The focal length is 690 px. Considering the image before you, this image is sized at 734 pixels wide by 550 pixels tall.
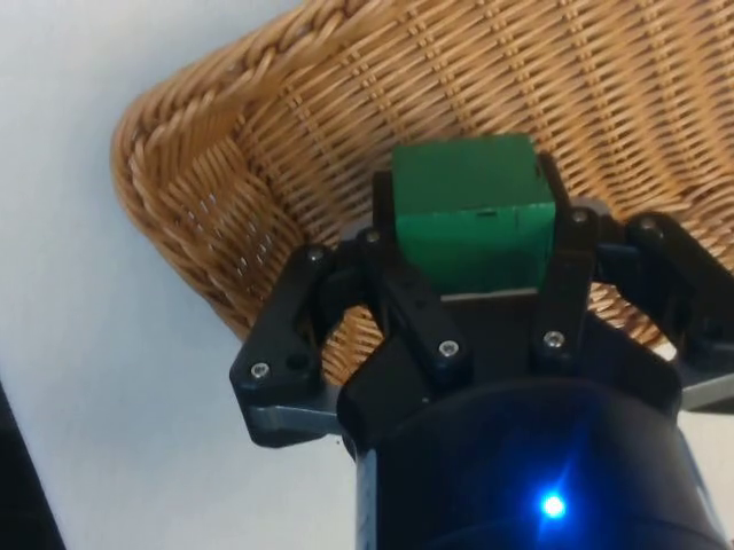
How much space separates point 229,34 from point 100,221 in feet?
0.351

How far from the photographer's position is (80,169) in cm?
30.6

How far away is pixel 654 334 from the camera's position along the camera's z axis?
291mm

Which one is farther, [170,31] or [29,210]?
[29,210]

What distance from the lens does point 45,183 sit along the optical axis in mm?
309

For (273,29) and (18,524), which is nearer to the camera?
(273,29)

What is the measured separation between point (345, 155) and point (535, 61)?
0.270 ft

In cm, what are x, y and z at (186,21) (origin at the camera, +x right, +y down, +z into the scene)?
(-7.1, -10.3, 27.2)

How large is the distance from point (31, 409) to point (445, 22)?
29.6 centimetres

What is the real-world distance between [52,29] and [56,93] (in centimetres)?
2.6

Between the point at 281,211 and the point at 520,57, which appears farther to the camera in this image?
the point at 281,211

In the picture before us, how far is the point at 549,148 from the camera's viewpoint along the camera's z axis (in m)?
0.289

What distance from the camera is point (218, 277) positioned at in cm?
26.2

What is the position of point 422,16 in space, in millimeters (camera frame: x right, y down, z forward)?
(20, -101, 261)

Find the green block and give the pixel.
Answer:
(471, 211)

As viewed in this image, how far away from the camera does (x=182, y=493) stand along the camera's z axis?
426 millimetres

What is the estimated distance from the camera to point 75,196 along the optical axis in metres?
0.313

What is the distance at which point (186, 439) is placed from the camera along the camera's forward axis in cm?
40.1
